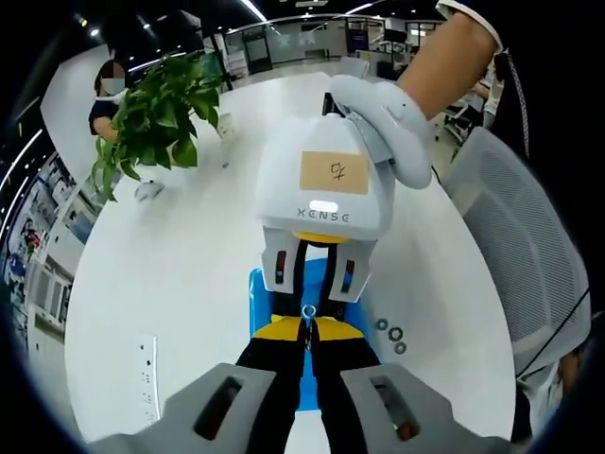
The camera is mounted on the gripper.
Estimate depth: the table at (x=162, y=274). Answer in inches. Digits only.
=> 12.0
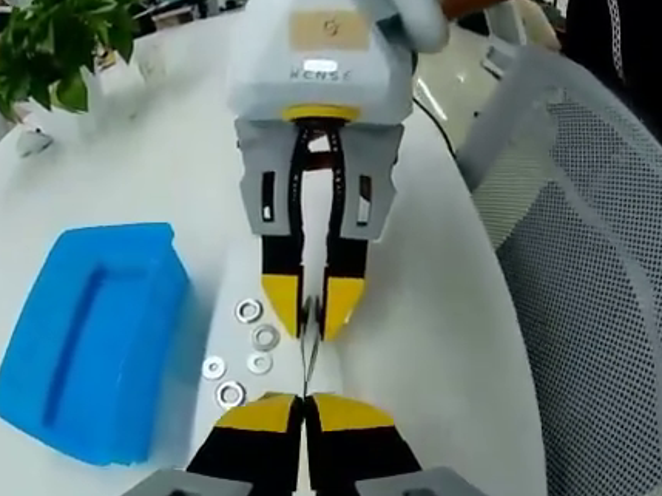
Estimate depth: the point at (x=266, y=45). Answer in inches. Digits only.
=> 3.4
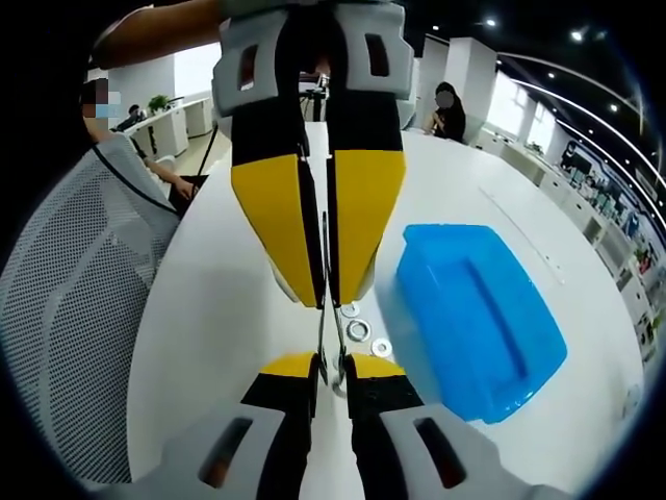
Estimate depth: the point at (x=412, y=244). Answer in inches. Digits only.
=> 6.7
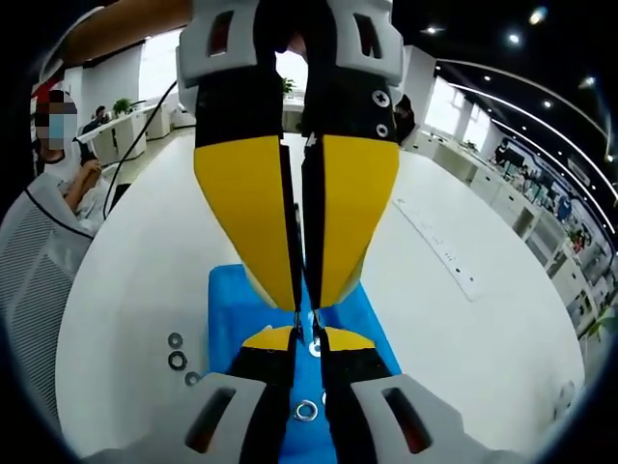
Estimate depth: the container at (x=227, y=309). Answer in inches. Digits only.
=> 6.4
